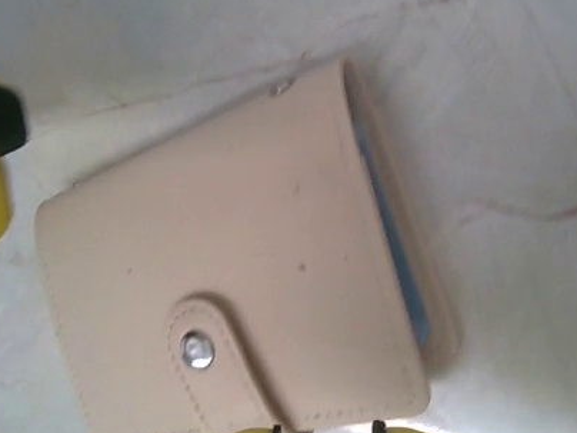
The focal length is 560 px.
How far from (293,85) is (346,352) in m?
0.065

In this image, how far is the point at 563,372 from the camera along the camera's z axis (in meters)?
0.115

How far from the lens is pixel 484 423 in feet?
0.405

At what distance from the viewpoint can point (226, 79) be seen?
151mm

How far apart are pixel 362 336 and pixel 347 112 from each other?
50 mm

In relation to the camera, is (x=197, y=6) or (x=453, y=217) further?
(x=197, y=6)

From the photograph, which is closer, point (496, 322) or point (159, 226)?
point (496, 322)

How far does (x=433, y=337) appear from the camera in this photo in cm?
12.8

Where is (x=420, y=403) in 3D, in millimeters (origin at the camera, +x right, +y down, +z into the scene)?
(28, 40, 115)

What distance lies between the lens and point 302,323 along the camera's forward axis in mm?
126

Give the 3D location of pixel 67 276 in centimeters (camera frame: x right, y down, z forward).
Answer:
(-6.5, 1.8, 16.7)

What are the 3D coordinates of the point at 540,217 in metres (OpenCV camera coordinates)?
(0.053, 0.000, 0.116)

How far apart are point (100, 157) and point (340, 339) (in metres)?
0.098

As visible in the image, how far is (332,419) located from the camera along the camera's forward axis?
124mm

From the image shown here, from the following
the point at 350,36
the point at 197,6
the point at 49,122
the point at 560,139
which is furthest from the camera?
the point at 49,122

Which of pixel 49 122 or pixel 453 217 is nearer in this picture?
pixel 453 217

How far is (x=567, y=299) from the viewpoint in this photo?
0.114m

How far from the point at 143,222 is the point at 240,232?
3.1 centimetres

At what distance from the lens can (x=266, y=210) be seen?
5.15 inches

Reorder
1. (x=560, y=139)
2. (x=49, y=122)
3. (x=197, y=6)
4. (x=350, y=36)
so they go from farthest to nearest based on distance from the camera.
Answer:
(x=49, y=122) → (x=197, y=6) → (x=350, y=36) → (x=560, y=139)

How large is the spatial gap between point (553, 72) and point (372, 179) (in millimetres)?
45

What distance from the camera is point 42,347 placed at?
0.194 metres

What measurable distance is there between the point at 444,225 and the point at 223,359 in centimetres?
6.2
